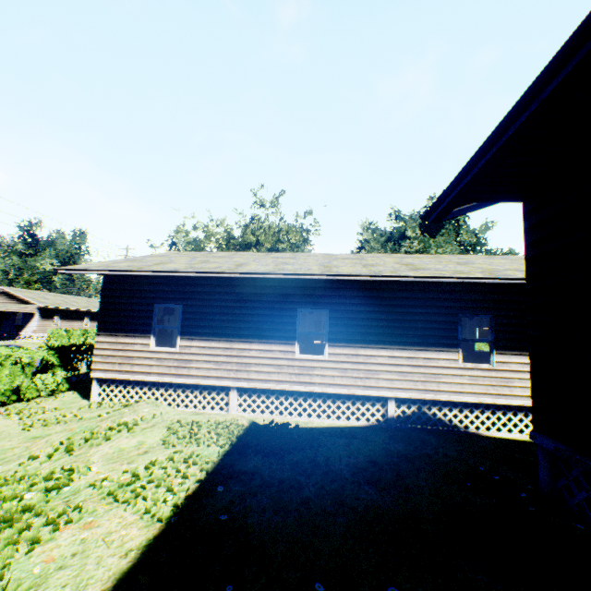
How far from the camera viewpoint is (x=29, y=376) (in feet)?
33.3

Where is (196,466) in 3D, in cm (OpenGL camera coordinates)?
(-147, -254, -438)

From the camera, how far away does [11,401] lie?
10148mm

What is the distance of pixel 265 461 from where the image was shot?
15.3ft

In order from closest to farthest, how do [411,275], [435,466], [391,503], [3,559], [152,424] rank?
1. [3,559]
2. [391,503]
3. [435,466]
4. [152,424]
5. [411,275]

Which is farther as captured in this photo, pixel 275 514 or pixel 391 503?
pixel 391 503

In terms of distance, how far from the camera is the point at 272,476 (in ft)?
13.7

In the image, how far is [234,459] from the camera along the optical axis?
468cm

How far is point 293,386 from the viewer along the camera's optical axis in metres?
9.36

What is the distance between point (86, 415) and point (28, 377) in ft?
11.9

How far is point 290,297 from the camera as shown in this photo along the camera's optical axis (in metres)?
9.81

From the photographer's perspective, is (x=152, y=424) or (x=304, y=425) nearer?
(x=152, y=424)

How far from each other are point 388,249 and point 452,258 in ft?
215

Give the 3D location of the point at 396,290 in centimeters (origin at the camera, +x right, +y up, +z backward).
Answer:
(324, 16, -946)

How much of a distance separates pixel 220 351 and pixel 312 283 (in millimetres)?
3810

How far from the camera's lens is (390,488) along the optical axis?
3986 millimetres

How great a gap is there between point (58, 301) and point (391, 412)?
47.6 m

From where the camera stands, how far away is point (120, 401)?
1003 cm

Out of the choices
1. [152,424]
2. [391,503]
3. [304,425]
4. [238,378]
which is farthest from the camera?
[238,378]

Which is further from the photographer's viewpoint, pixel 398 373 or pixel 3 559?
pixel 398 373

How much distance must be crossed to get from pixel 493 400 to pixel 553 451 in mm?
5713

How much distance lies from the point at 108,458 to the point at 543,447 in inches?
251

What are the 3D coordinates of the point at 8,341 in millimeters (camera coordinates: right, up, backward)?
(-34173, -5448, -35219)
